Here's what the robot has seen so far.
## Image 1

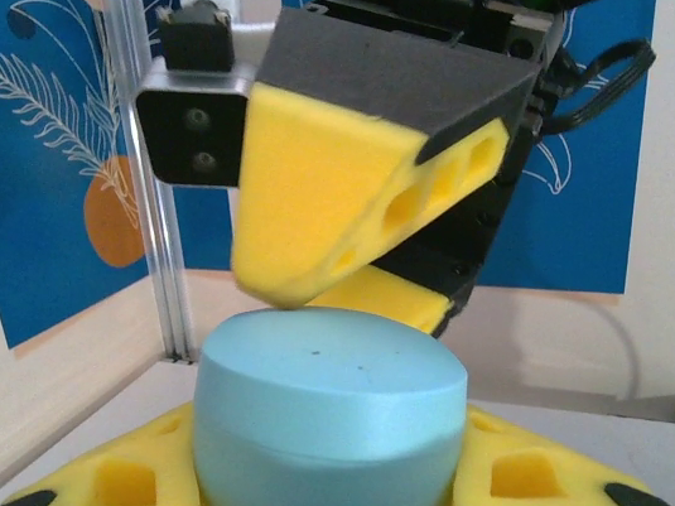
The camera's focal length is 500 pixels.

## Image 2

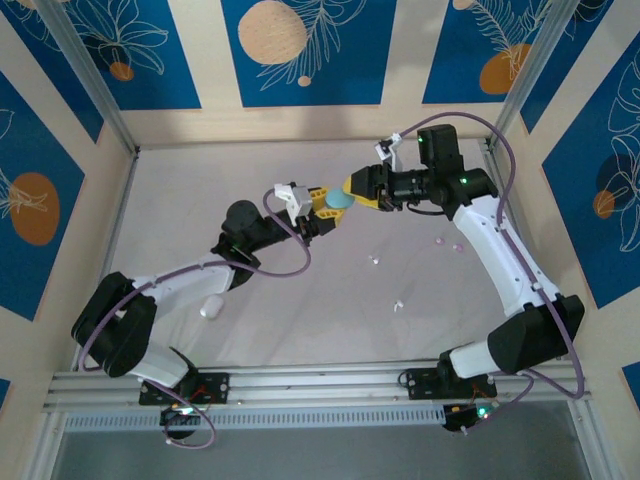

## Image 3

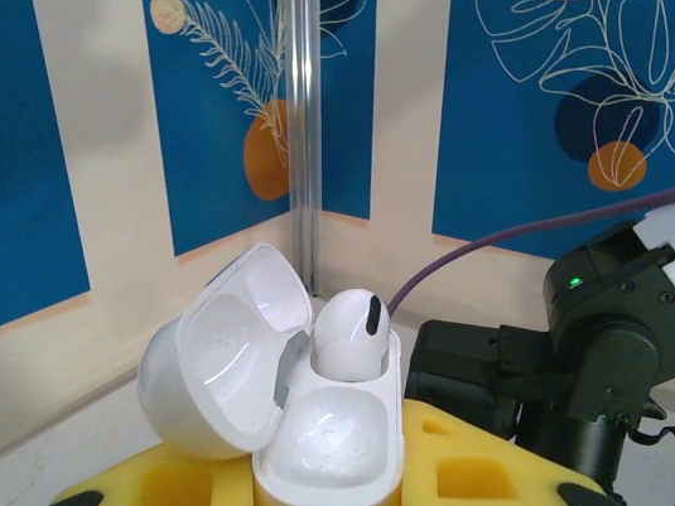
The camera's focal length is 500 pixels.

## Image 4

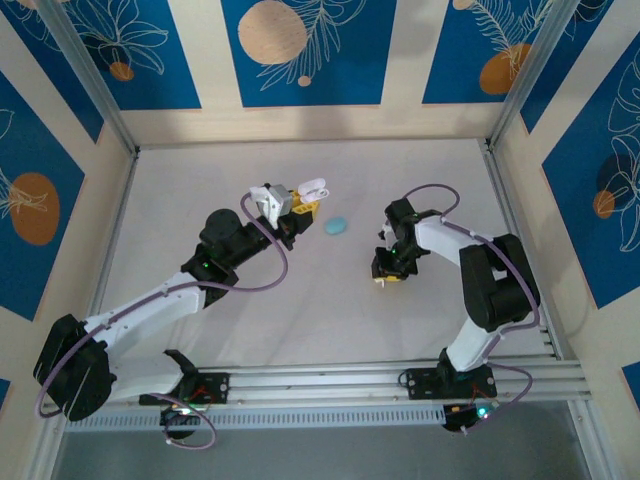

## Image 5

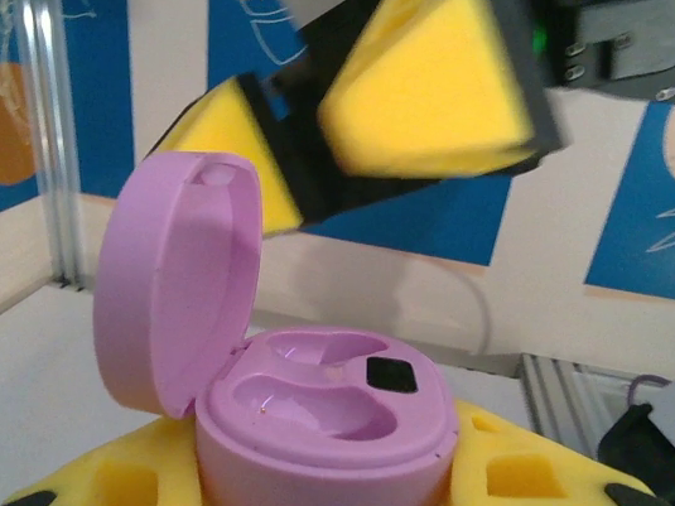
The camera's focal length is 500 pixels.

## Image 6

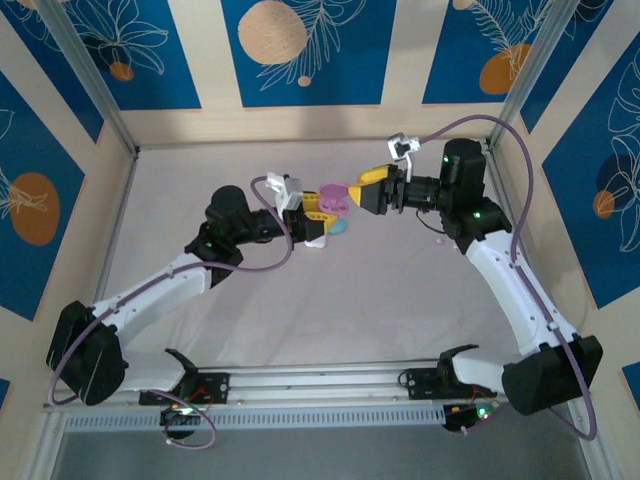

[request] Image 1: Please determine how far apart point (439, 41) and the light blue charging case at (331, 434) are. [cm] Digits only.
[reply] 9.7
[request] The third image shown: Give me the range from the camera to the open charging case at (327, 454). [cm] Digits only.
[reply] 6.6
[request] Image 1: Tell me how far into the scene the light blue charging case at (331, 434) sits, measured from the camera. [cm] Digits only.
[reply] 6.1
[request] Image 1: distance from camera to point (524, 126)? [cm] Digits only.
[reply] 12.8
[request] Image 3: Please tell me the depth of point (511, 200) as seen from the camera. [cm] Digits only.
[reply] 68.4
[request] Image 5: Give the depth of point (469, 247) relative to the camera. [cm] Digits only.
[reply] 68.1
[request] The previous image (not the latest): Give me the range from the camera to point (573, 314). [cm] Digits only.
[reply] 69.2
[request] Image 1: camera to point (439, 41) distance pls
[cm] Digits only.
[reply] 11.9
